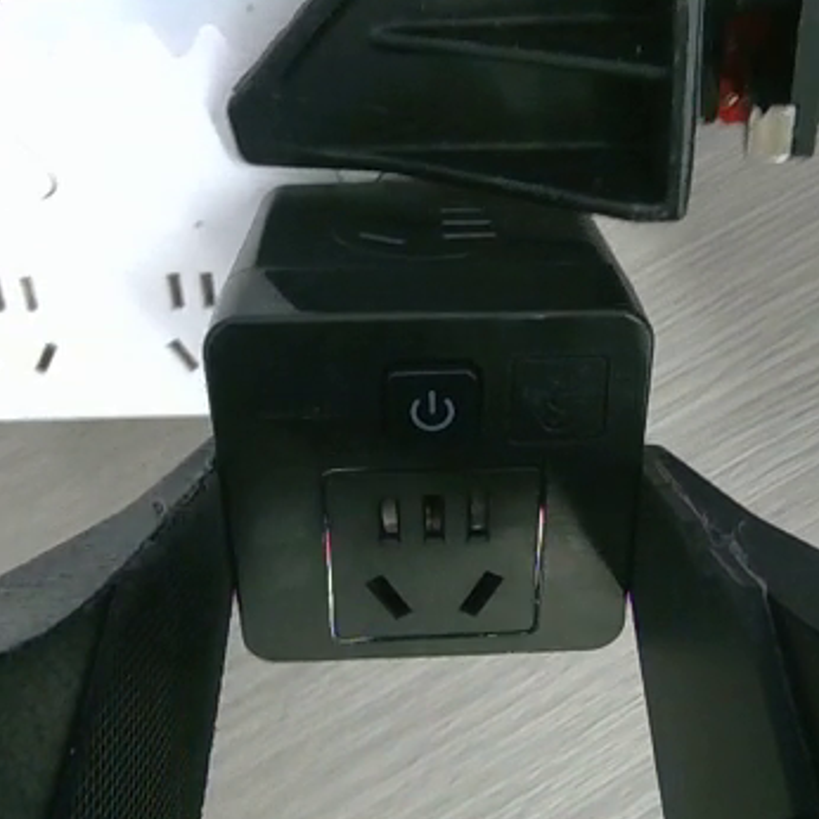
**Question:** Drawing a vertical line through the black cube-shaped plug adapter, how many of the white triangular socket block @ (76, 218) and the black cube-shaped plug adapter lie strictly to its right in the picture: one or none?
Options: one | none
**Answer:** none

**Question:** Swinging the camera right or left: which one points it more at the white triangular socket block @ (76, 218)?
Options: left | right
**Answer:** left

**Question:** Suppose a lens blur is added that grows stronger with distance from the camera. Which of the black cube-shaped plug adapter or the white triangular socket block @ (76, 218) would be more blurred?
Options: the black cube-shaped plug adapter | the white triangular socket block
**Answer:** the white triangular socket block

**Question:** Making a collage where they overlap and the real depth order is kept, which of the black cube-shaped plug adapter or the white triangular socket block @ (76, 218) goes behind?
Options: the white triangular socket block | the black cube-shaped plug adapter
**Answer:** the white triangular socket block

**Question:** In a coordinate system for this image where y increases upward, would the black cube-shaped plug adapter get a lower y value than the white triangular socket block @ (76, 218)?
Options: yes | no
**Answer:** yes

